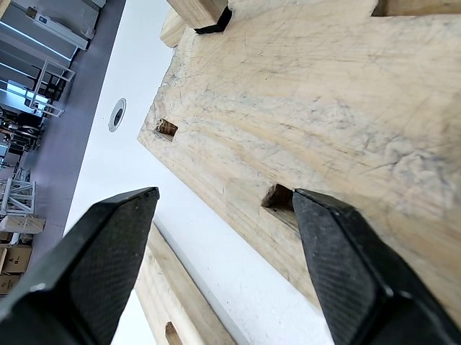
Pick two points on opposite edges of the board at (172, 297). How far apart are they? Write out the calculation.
Physical span ≈ 3.8 cm
Endpoints: (146, 315), (194, 283)
Apparent span = √((194 - 146)² + (315 - 283)²) = 58 px
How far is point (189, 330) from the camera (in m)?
0.121
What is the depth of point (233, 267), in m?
0.136
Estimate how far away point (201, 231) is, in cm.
16.2
